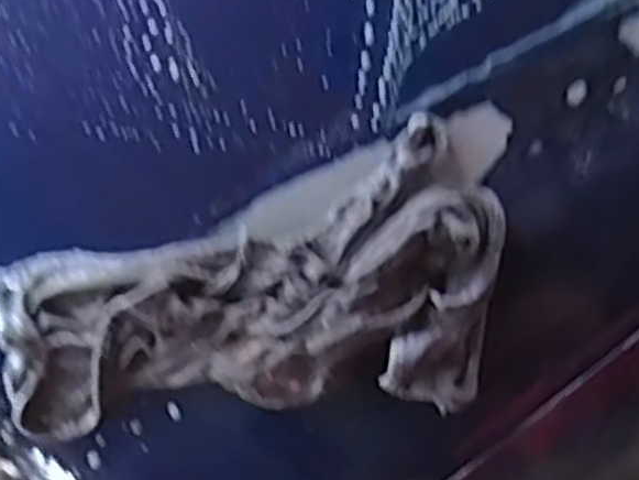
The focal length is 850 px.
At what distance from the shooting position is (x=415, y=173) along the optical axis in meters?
0.570

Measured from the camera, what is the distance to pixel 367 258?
1.817ft

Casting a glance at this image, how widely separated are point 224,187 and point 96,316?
0.122 meters

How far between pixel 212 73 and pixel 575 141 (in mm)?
257

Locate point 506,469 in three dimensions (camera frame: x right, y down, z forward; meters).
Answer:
(0.128, 0.158, 0.579)

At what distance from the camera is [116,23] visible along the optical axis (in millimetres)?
631

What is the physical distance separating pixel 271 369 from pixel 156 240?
0.393ft

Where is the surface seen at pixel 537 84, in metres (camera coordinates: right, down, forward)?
(0.150, -0.107, 0.577)

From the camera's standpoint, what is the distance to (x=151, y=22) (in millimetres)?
626

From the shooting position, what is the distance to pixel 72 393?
0.616 metres

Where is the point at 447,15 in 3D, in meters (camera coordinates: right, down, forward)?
(0.089, -0.157, 0.591)

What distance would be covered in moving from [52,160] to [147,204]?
7.9cm

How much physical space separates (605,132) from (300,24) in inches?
8.90

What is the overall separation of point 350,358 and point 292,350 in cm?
3.8

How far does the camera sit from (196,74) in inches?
24.07

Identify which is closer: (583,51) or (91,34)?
(583,51)

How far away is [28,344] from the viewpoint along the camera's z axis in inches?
23.87

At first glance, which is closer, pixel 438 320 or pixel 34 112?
pixel 438 320

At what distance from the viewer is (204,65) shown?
61.1 cm

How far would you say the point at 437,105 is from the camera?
0.576 meters
